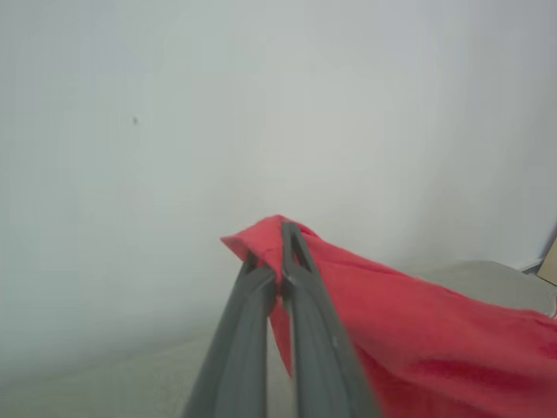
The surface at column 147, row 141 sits 37 cm from the camera.
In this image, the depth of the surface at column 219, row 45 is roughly 37 cm.
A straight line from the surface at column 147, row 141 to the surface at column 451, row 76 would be 57 cm long.
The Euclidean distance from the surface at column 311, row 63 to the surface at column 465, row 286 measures 47 cm.
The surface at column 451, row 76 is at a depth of 56 cm.
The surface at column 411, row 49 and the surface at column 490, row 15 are 20 cm apart.
